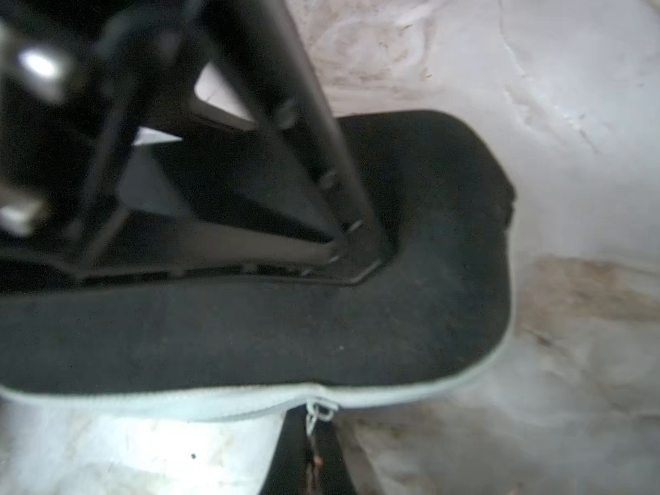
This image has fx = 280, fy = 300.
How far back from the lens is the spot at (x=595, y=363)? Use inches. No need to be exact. 4
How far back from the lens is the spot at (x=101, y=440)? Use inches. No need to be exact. 4
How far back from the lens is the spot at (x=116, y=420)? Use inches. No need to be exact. 4
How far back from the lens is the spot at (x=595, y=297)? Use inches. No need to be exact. 4
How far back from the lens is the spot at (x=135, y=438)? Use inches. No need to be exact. 4
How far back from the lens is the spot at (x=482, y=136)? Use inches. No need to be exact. 5
